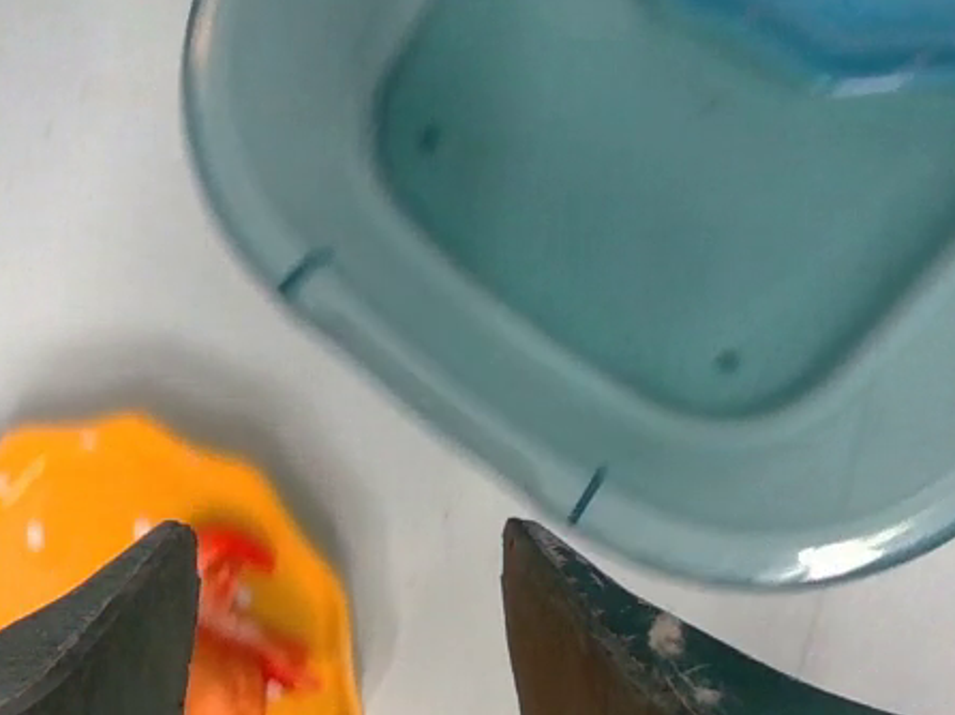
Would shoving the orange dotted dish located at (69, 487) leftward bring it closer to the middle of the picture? no
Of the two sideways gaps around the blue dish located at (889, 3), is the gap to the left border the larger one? yes
